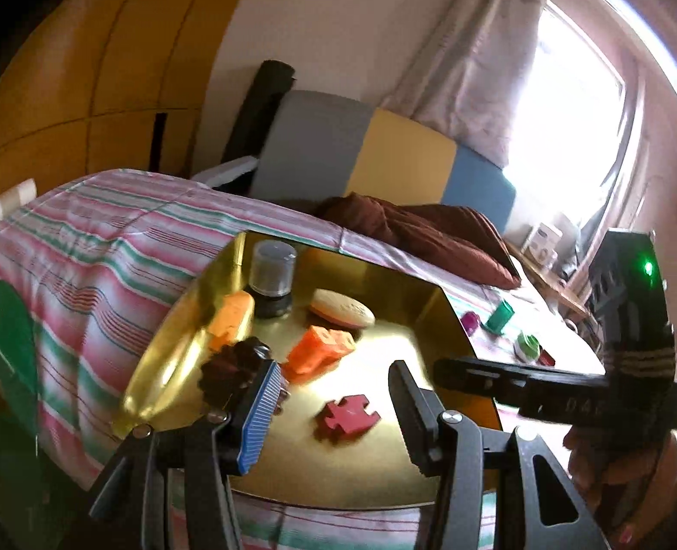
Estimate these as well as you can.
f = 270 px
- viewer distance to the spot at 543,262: 111.5 centimetres.
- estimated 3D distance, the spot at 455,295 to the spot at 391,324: 21.4 centimetres.
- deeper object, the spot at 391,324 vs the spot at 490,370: The spot at 391,324.
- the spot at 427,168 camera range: 96.5 centimetres.
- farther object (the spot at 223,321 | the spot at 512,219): The spot at 512,219.
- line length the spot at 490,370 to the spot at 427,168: 101.1 centimetres.
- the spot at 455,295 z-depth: 46.9 centimetres.
